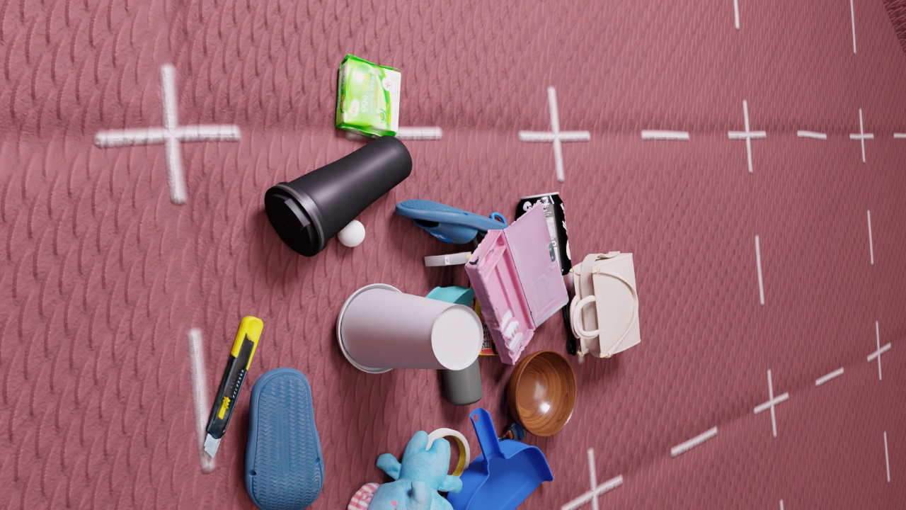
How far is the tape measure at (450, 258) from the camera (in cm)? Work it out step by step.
Opposite edges: (423, 262), (470, 257)
Actual size parallel to the image plane ≈ 7.5 cm
Apparent size = √((470 - 423)² + (262 - 257)²) = 47 px
Focal length ≈ 650 px
Depth = focal length × actual size / apparent size = 650 × 7.5 / 47 = 103.7 cm
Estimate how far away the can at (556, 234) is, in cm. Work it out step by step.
Opposite edges: (552, 192), (564, 274)
Actual size parallel to the image plane ≈ 14.8 cm
Apparent size = √((564 - 552)² + (274 - 192)²) = 83 px
Depth = focal length × actual size / apparent size = 650 × 14.8 / 83 = 115.9 cm
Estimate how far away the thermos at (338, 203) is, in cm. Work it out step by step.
Opposite edges: (272, 226), (412, 162)
Actual size parallel to the image plane ≈ 21.7 cm
Apparent size = √((412 - 272)² + (226 - 162)²) = 154 px
Depth = focal length × actual size / apparent size = 650 × 21.7 / 154 = 91.6 cm
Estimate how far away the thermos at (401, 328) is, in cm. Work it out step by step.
Opposite edges: (336, 330), (483, 330)
Actual size parallel to the image plane ≈ 20.3 cm
Apparent size = 483 - 336 = 147 px
Depth = focal length × actual size / apparent size = 650 × 20.3 / 147 = 89.8 cm
